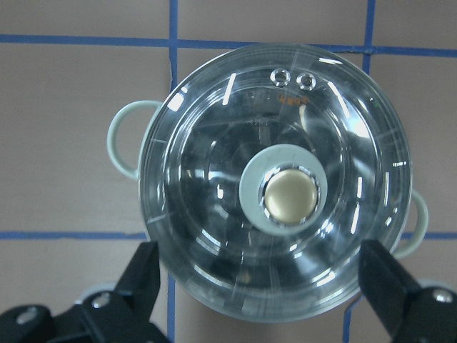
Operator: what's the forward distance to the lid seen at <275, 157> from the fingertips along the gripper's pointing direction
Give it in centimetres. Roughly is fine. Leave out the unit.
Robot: 10
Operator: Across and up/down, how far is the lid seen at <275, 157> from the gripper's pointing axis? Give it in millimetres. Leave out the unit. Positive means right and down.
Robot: [17, -29]
